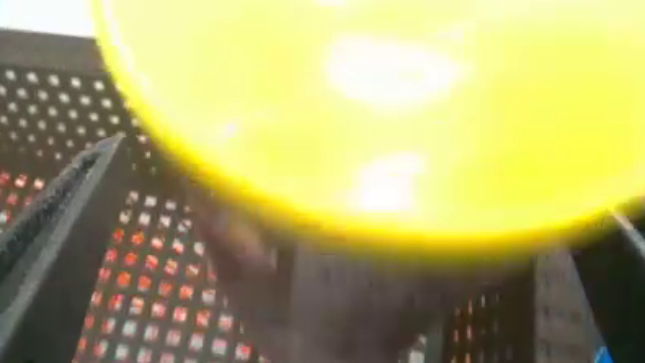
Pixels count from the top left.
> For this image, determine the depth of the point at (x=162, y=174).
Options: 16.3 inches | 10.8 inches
10.8 inches
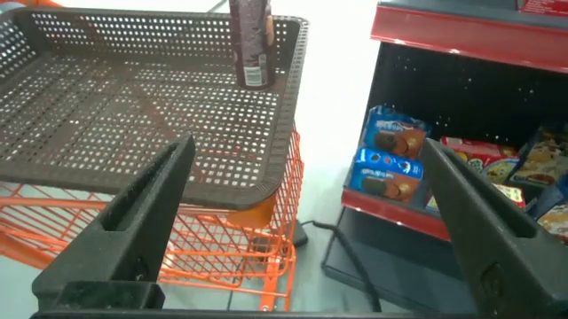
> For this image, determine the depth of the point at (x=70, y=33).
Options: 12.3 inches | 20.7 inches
20.7 inches
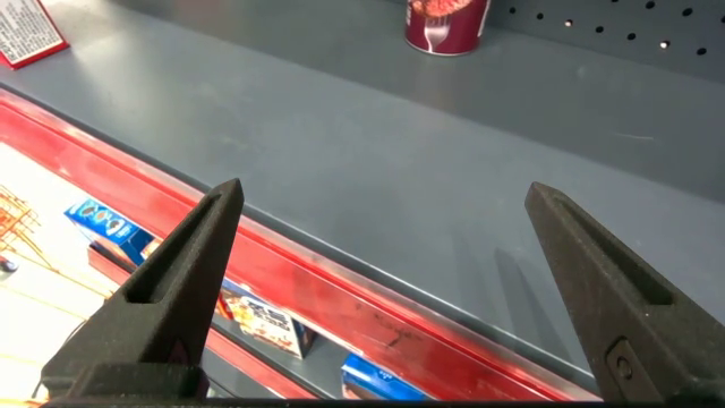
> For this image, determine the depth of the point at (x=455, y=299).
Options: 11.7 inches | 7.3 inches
7.3 inches
